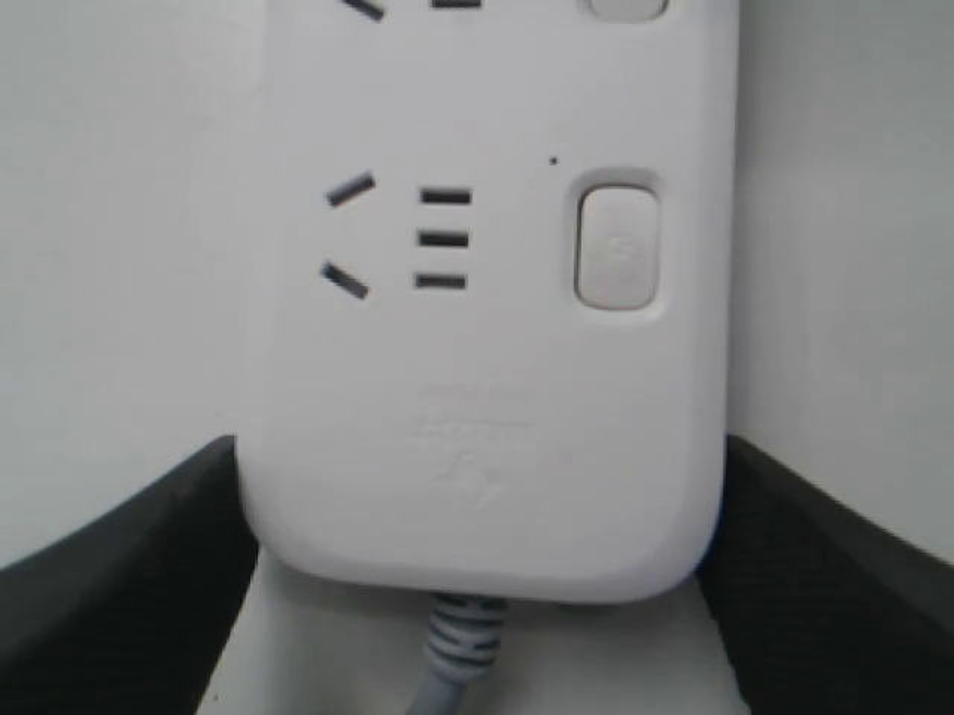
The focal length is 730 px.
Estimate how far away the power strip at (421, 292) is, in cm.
10.6
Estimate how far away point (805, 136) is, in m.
0.129
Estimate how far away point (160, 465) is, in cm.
13.5
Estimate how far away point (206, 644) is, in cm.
10.4
